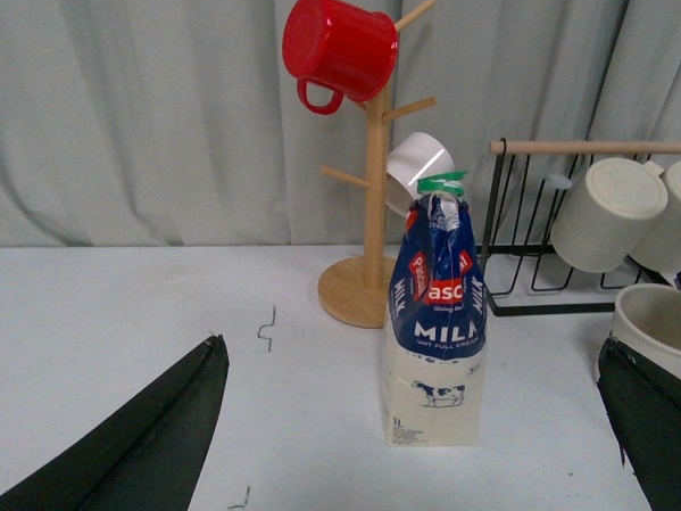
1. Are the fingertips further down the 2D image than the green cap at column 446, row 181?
Yes.
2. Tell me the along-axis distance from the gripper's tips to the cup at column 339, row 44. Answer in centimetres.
Counting only the direction the gripper points, the cup at column 339, row 44 is ahead of the jaw tips by 29.1 cm.
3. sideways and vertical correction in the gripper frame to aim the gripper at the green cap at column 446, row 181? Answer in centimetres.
The in-plane displacement from the gripper axis to the green cap at column 446, row 181 amounts to 4.5 cm right and 4.2 cm down.
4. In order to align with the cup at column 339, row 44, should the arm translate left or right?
The lateral correction needed for the cup at column 339, row 44 is to the left.
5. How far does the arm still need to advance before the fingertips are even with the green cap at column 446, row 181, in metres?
In the gripper's forward direction, the gap from the tips to the green cap at column 446, row 181 measures 0.196 m.
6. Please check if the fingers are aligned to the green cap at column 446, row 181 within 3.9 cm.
no
